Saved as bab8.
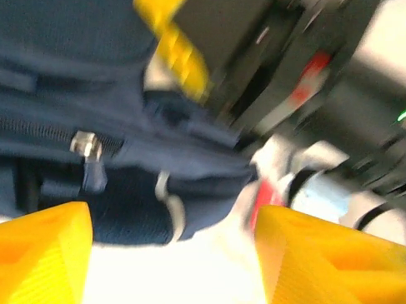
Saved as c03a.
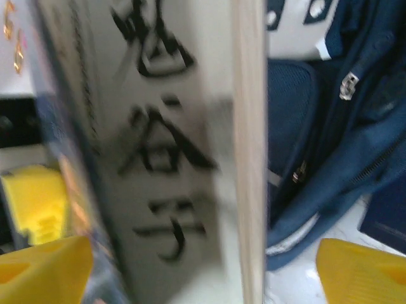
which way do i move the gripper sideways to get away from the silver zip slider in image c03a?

left

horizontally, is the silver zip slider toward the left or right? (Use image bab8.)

left

